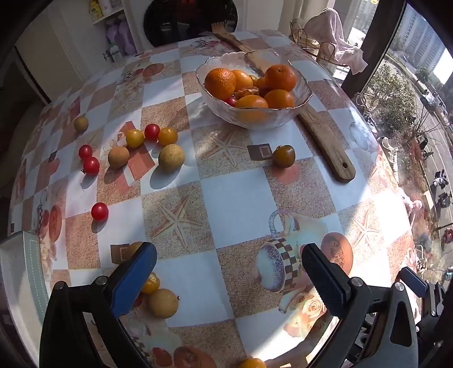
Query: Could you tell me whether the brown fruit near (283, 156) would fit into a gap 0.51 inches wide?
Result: no
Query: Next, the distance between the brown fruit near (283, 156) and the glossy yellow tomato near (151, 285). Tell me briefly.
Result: Around 6.7 inches, point to point.
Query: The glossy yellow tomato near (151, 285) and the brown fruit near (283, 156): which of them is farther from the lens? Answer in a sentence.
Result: The brown fruit is further away.
